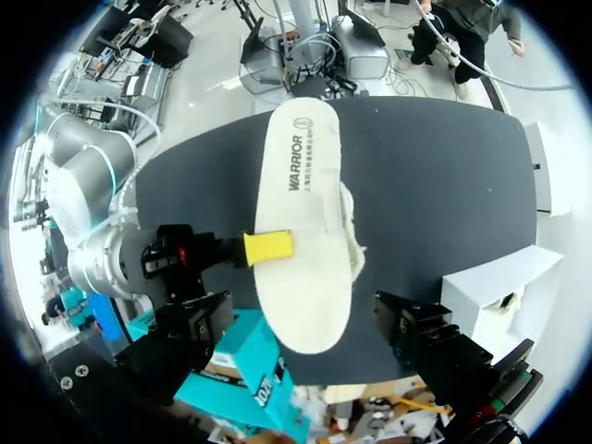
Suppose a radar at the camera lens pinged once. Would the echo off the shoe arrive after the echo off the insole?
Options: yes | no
yes
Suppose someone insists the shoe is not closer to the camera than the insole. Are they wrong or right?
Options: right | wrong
right
